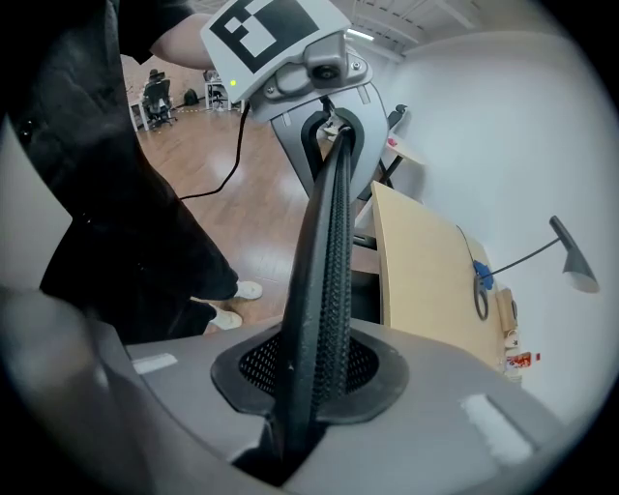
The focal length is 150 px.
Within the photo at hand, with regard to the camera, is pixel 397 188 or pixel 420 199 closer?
pixel 420 199

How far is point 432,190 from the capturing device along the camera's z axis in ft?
4.155

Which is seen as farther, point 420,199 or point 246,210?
point 420,199

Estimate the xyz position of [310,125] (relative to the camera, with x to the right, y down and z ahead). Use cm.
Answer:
(-0.2, -10.2, 10.6)

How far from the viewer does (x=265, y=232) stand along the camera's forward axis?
117.0 cm

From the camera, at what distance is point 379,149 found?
0.101 meters

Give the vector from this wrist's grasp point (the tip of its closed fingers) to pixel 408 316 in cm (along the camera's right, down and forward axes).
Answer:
(23.6, 12.5, 18.5)

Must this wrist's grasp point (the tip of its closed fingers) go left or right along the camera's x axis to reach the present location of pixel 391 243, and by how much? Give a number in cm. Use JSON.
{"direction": "right", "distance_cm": 23.4}

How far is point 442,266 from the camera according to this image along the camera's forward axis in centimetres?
41.8

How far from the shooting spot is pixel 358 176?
121 millimetres

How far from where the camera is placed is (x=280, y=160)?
5.647ft

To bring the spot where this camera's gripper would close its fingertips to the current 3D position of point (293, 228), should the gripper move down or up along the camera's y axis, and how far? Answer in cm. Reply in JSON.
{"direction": "up", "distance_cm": 17.8}

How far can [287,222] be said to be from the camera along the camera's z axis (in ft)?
4.179

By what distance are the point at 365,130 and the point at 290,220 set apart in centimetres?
123.0

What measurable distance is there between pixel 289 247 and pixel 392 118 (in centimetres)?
281.3

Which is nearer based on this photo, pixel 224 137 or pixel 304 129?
pixel 304 129

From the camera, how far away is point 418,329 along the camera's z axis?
28.0cm

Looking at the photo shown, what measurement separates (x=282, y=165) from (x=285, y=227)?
0.944 meters

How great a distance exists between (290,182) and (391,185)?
1611 millimetres

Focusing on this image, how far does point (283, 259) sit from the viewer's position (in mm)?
1106

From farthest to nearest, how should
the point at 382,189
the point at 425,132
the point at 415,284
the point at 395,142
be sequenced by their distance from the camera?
the point at 425,132, the point at 395,142, the point at 382,189, the point at 415,284

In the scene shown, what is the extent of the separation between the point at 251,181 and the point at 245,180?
74 mm

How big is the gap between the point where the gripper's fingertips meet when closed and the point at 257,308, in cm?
93.0

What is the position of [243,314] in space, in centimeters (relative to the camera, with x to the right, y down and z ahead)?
(-45.0, 46.4, 83.0)

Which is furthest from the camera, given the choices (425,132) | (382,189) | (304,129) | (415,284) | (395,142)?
(425,132)

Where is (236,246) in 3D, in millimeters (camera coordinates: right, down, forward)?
(-591, 25, 1047)
